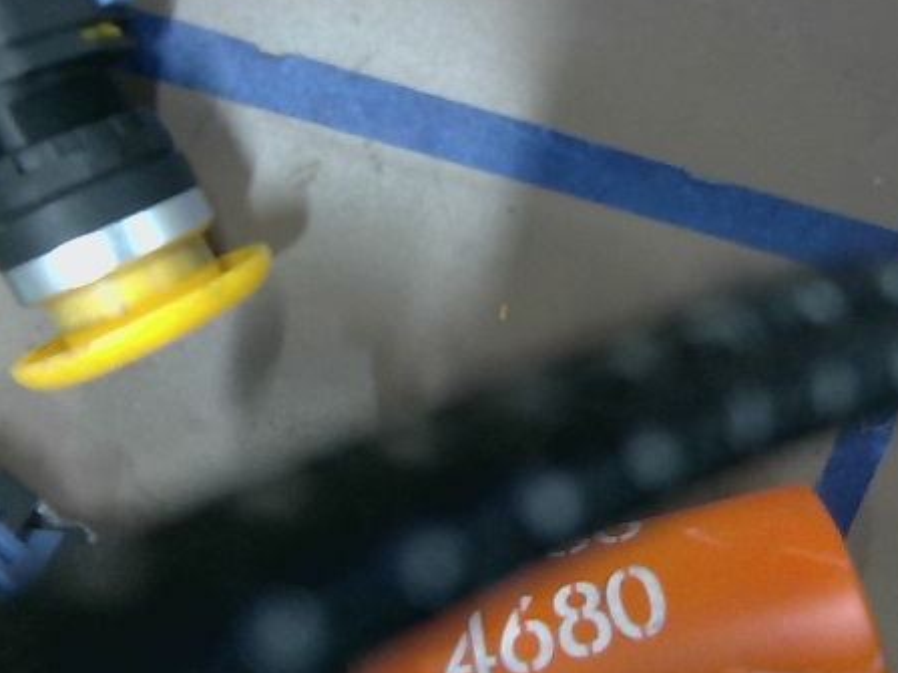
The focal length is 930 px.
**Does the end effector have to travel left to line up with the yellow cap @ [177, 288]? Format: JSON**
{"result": true}

